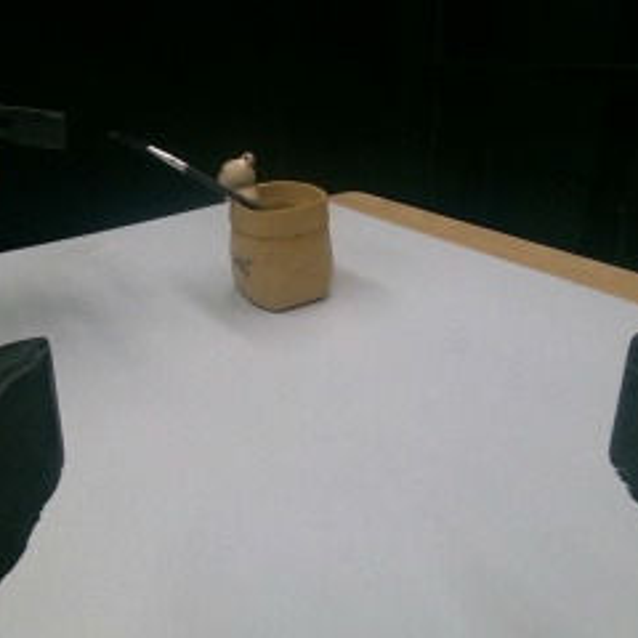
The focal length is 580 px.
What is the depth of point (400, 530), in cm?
23.8
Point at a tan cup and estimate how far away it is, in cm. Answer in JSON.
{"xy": [283, 267], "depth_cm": 40.9}
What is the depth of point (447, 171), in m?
1.506
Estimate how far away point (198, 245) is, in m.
0.563
